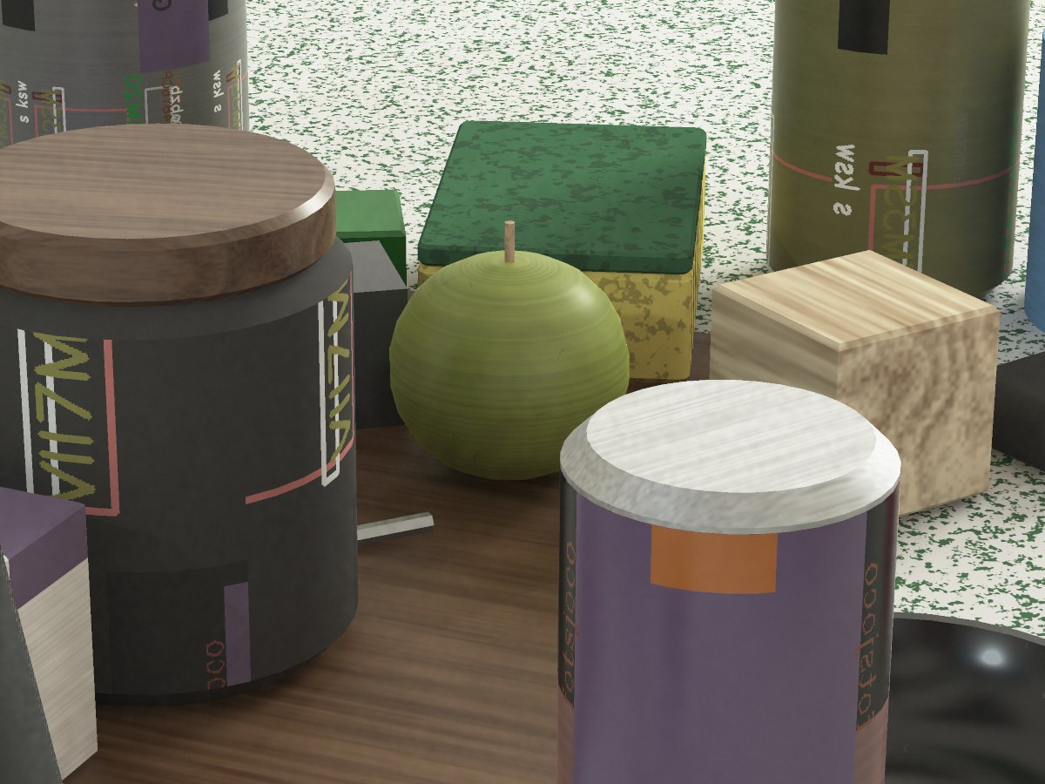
- farther object (pixel column 136, row 319 | the cube near column 874, row 360): the cube near column 874, row 360
- the sponge near column 587, row 219 vs pixel column 433, row 14 farther: pixel column 433, row 14
- pixel column 136, row 319 ↔ the sponge near column 587, row 219 distance: 9.6 inches
- the jar near column 185, row 395 depth: 26.2 inches
- pixel column 797, row 665 distance to camera: 19.2 inches
